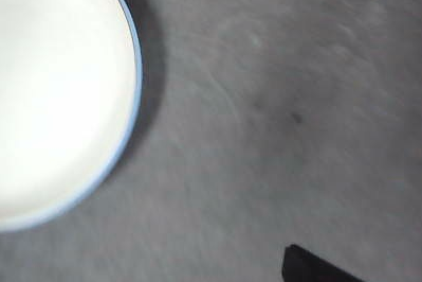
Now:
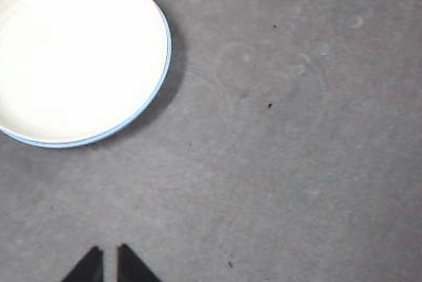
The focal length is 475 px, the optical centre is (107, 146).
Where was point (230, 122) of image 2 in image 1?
[241, 151]
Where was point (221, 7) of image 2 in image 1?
out of view
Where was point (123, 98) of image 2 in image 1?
[85, 131]
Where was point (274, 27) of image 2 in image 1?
out of view
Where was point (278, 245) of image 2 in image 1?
out of view
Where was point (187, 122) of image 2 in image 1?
[181, 157]
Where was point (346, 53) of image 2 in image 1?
[407, 17]
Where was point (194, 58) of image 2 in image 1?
[177, 50]
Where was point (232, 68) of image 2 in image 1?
[235, 61]
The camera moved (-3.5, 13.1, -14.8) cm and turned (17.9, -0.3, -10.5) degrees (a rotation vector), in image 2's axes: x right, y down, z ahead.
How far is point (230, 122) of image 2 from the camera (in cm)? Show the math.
In image 1: (241, 151)
Lens distortion: small
With the camera's turn undone = (241, 151) rotated by (-17.9, 0.3, 10.5) degrees = (235, 331)
Disparity in y = 331 - 122 = 209 px
Pixels from centre = 331 - 146 = 185 px
Depth = (focal length × move down - pixels from centre × move ahead) / disparity = (475 × 13.1 - 185 × (-14.8)) / 209 = (6222.5 - (-2738)) / 209 = 8960.5 / 209 = 42.9 cm
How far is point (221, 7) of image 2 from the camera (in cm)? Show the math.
In image 1: out of view, so can't triangulate
Estimated depth ≈ 48.5 cm
